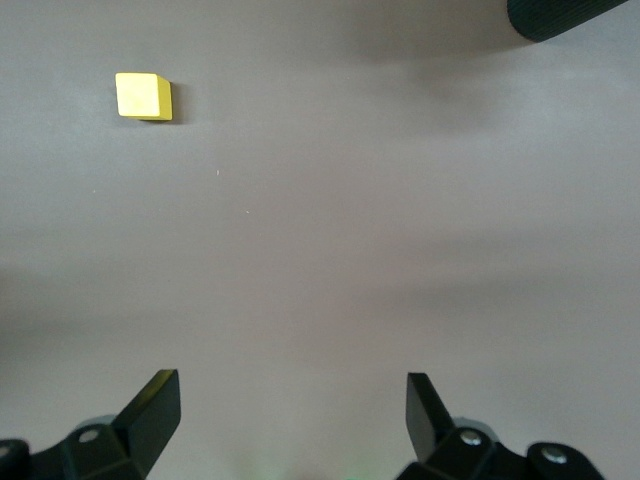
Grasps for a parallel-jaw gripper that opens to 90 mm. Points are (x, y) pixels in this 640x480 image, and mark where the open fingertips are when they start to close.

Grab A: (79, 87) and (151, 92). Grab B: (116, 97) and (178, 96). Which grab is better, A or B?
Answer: B

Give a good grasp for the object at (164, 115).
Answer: [[121, 70], [172, 125]]

